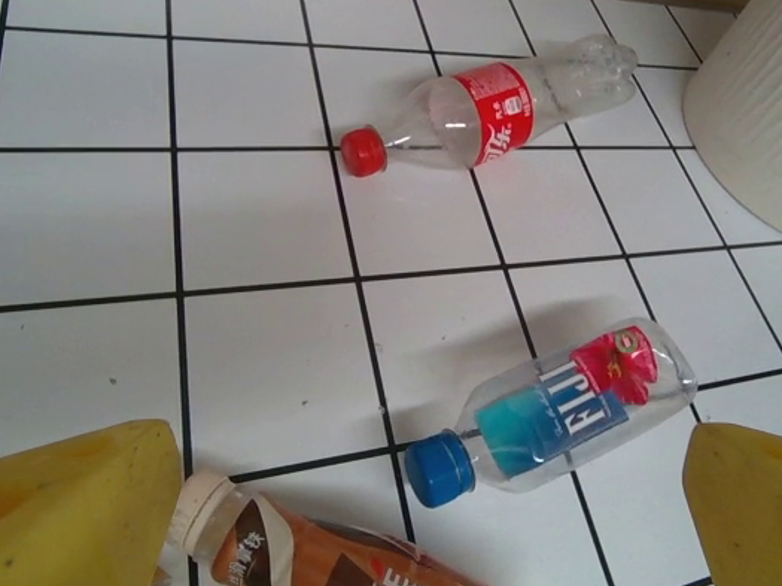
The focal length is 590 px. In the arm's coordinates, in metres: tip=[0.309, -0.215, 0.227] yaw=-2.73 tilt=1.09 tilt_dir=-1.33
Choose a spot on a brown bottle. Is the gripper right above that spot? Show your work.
Brown bottle: at (258, 546)
Going straight down, the gripper lands at: (291, 562)
Error right in the picture ~ -0.014 m
Error up in the picture ~ 0.006 m
Picture right, in the arm's axes = (cos(yaw), sin(yaw)) = (cos(-2.73), sin(-2.73)) = (-0.916, -0.400)
Picture up, in the arm's axes = (-sin(yaw), cos(yaw)) = (0.400, -0.916)
Move = error right * picture right + error up * picture up = -0.014 * (-0.916, -0.400) + 0.006 * (0.400, -0.916) = (0.015, 0.000) m
Target = tip + move = (0.309, -0.215) + (0.015, 0.000) = (0.324, -0.215) m
Length of the move = sqrt(0.015**2 + 0.000**2) = 0.015 m
Lined up (within 0.02 m)? 0.015 < 0.02, so yes
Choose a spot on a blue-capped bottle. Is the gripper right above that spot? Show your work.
Blue-capped bottle: at (563, 407)
Going straight down, the gripper lands at: (291, 562)
Error right in the picture ~ 0.119 m
Error up in the picture ~ 0.068 m
Picture right, in the arm's axes = (cos(yaw), sin(yaw)) = (cos(-2.73), sin(-2.73)) = (-0.916, -0.400)
Picture up, in the arm's axes = (-sin(yaw), cos(yaw)) = (0.400, -0.916)
Move = error right * picture right + error up * picture up = 0.119 * (-0.916, -0.400) + 0.068 * (0.400, -0.916) = (-0.082, -0.110) m
Target = tip + move = (0.309, -0.215) + (-0.082, -0.110) = (0.227, -0.325) m
Length of the move = sqrt((-0.082)**2 + (-0.110)**2) = 0.137 m
Lined up (within 0.02 m)? 0.137 >= 0.02, so no
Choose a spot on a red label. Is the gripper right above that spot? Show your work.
Red label: at (496, 87)
Going straight down, the gripper lands at: (291, 562)
Error right in the picture ~ 0.097 m
Error up in the picture ~ 0.280 m
Picture right, in the arm's axes = (cos(yaw), sin(yaw)) = (cos(-2.73), sin(-2.73)) = (-0.916, -0.400)
Picture up, in the arm's axes = (-sin(yaw), cos(yaw)) = (0.400, -0.916)
Move = error right * picture right + error up * picture up = 0.097 * (-0.916, -0.400) + 0.280 * (0.400, -0.916) = (0.023, -0.295) m
Target = tip + move = (0.309, -0.215) + (0.023, -0.295) = (0.332, -0.510) m
Length of the move = sqrt(0.023**2 + (-0.295)**2) = 0.296 m
Lined up (within 0.02 m)? 0.296 >= 0.02, so no
